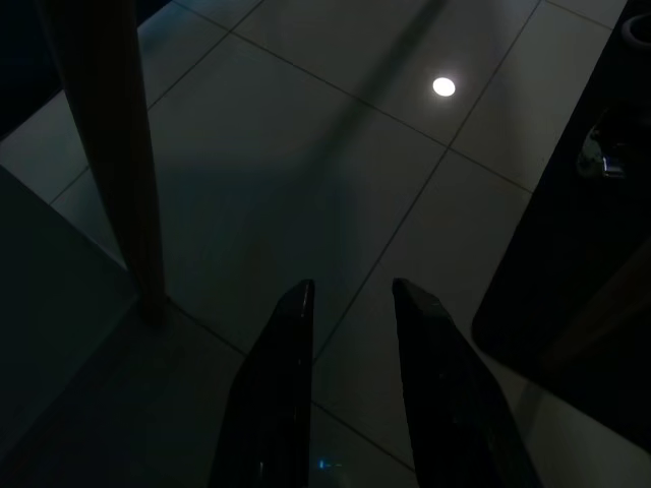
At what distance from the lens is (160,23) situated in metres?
0.924

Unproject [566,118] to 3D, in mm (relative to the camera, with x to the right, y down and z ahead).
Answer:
(527, -280, 890)

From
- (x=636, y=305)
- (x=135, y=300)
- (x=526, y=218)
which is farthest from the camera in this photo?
(x=526, y=218)

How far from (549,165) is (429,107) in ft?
0.923

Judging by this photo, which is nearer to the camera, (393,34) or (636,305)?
(636,305)

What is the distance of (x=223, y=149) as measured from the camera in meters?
0.832

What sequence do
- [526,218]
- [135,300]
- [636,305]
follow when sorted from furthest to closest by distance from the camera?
[526,218] → [135,300] → [636,305]

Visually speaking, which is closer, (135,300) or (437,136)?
(135,300)

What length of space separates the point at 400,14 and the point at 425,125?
31.8 centimetres

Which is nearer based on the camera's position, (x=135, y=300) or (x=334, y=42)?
(x=135, y=300)

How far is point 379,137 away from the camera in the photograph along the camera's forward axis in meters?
0.858

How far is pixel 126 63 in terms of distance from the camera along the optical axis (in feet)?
0.874

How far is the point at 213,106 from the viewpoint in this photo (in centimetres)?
86.0

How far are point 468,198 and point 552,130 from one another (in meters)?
0.267

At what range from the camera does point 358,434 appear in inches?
25.55

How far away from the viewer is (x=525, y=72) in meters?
0.929

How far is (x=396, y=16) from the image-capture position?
968 millimetres

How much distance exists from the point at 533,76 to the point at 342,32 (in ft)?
1.493

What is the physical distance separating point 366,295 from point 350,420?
21.5cm

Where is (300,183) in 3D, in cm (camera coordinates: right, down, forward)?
(-5.6, -12.3, 82.0)

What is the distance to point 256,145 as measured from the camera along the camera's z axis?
840mm

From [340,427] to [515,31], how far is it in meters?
0.977

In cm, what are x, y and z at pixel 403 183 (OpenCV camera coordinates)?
(15.3, -12.4, 82.7)
